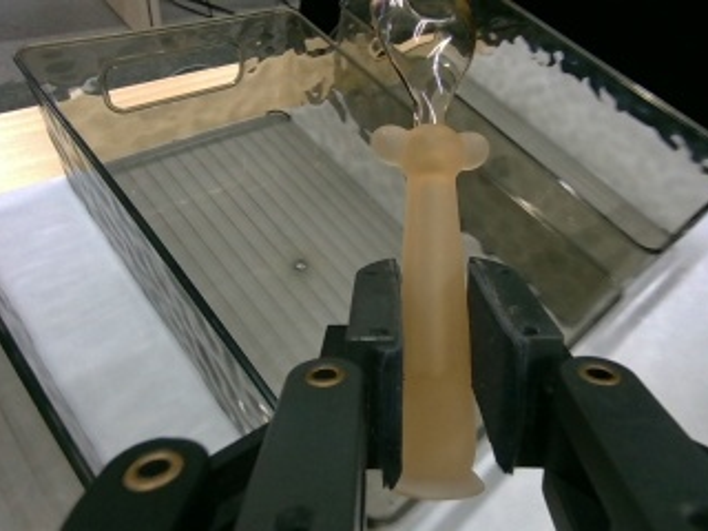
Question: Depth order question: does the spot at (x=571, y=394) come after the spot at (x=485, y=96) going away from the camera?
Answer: No.

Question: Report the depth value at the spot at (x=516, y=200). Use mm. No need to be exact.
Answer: 229

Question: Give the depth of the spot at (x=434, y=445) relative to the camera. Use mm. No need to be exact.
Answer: 80

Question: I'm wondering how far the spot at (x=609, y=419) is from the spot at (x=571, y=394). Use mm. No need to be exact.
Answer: 6

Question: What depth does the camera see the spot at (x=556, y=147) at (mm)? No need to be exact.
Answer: 398

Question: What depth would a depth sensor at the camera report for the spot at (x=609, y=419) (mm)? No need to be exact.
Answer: 58

